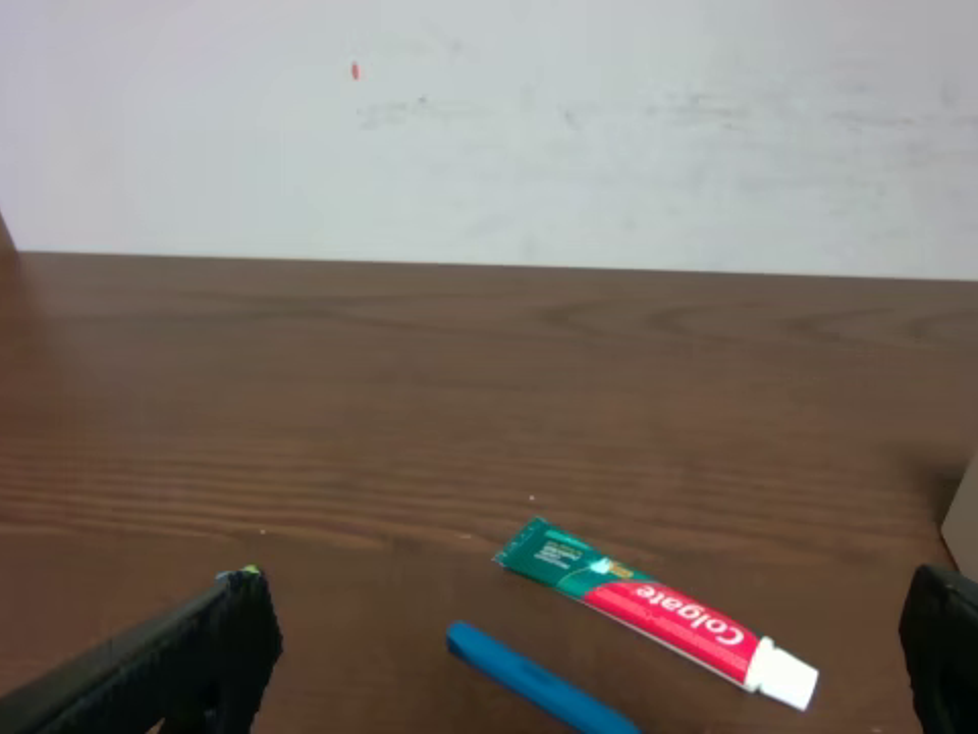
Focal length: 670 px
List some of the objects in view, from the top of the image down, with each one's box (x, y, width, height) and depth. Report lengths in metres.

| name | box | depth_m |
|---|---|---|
| red toothpaste tube | [495, 518, 324, 192] | 0.264 |
| blue marker | [446, 622, 194, 112] | 0.241 |

